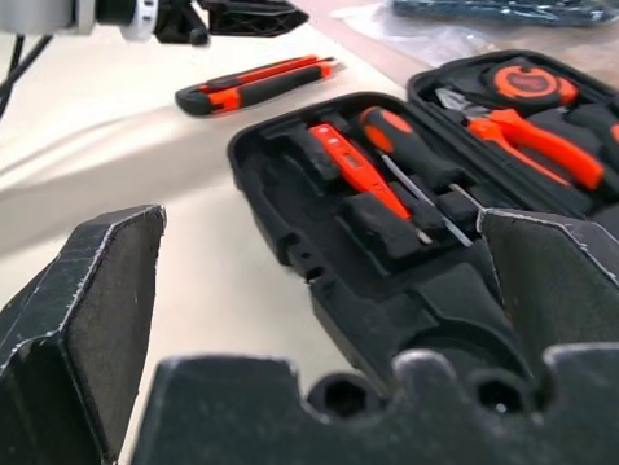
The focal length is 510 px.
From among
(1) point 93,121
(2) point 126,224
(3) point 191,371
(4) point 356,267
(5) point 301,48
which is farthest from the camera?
(5) point 301,48

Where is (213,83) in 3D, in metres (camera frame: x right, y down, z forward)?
(-0.081, -0.126, 0.424)

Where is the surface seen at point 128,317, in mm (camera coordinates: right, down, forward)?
(-27, 13, 77)

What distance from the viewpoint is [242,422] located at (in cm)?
4.8

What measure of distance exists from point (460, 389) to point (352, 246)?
0.809ft

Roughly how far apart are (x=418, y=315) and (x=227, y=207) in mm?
153

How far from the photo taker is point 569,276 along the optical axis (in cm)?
7.5

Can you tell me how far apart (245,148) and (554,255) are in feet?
0.95

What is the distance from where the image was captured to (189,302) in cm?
29.3

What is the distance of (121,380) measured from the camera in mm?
73

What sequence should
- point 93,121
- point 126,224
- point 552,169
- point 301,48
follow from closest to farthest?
point 126,224 → point 552,169 → point 93,121 → point 301,48

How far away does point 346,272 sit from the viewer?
0.925 ft

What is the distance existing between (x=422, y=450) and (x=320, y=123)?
347 mm

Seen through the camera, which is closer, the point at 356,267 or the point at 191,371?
the point at 191,371

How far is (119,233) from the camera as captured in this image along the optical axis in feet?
0.25

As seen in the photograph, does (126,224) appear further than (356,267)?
No

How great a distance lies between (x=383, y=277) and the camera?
0.922ft

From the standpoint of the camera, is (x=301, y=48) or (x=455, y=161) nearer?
(x=455, y=161)

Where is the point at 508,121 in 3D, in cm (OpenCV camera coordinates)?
(14.3, -8.1, 37.2)

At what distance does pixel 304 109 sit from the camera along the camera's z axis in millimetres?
372

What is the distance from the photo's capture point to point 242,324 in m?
0.28

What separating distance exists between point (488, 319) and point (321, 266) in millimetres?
88

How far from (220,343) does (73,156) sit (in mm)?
210
